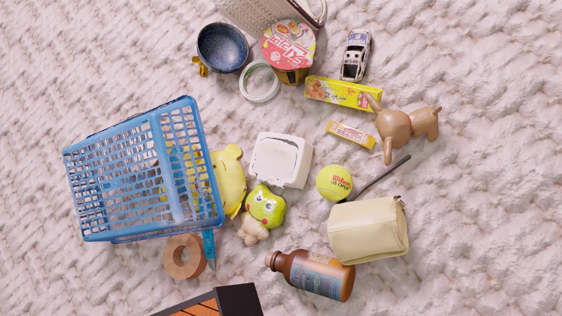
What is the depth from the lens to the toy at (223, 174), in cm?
82.4
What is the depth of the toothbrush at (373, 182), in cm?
72.2
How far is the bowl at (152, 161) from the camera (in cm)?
91.5
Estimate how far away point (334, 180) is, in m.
0.690
